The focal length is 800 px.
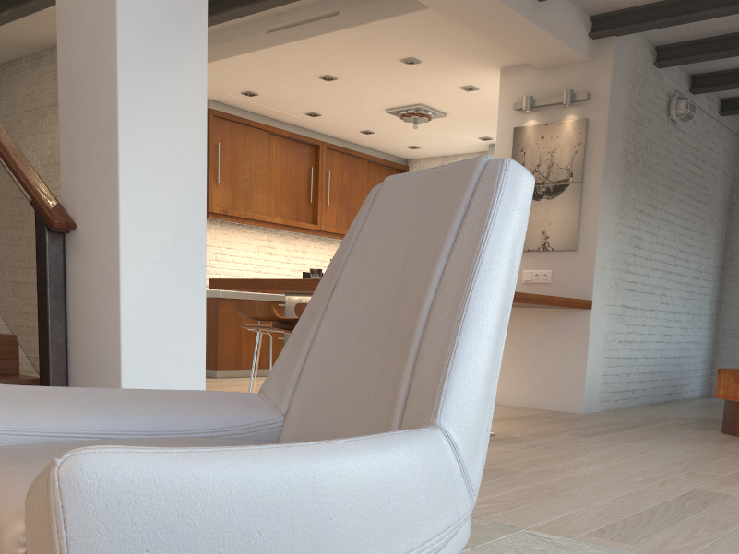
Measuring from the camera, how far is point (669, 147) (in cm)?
763

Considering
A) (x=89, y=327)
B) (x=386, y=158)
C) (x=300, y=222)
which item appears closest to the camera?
(x=89, y=327)

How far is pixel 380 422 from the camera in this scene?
147cm

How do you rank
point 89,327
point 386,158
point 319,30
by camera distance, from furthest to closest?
point 386,158, point 319,30, point 89,327

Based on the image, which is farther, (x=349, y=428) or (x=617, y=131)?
(x=617, y=131)

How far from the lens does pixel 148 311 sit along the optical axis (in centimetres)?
353

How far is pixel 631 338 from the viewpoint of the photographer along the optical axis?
719 centimetres

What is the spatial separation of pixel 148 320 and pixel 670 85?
571 centimetres

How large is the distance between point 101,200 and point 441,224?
2.32 m

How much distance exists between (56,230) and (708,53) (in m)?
5.54

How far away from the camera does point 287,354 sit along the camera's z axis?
5.98 feet

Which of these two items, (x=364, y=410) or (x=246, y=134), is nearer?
(x=364, y=410)

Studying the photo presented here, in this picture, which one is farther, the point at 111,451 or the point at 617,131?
the point at 617,131

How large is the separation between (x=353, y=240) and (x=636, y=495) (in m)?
2.09

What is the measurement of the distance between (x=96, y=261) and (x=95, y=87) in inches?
27.4

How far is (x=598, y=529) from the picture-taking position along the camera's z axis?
2656 millimetres

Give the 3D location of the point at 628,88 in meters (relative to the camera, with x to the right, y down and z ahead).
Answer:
(2.08, -1.47, 6.88)

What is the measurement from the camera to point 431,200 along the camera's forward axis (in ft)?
5.43

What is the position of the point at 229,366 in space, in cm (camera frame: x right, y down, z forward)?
(-150, 94, 863)

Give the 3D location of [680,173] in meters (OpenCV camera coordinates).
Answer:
(2.92, -0.95, 7.89)

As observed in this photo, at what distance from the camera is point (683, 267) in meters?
8.11

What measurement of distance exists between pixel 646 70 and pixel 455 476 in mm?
6535

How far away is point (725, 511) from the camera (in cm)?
303
